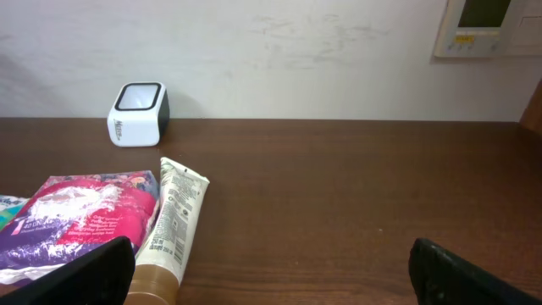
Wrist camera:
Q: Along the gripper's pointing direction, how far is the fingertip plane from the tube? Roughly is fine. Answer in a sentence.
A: The tube is 11 cm ahead.
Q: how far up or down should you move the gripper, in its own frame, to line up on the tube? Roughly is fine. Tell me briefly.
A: Should be 11 cm down.
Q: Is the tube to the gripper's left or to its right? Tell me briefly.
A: left
